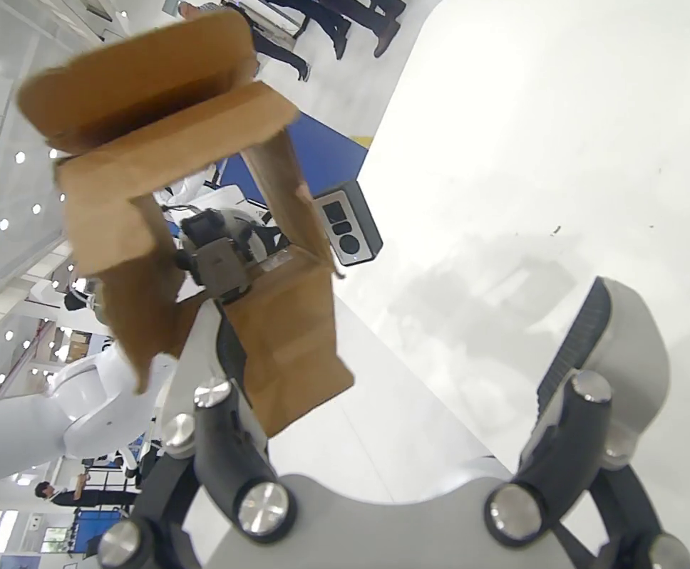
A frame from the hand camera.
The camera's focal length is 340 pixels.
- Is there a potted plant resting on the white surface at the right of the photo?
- No, there is not.
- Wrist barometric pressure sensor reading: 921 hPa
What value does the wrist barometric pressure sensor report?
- 921 hPa
- Estimate the true distance between the spot at pixel [186, 70] and the table located at [595, 133].
- ~34.1 cm
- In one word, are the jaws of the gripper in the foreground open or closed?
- Open
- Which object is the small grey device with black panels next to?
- The open cardboard box.
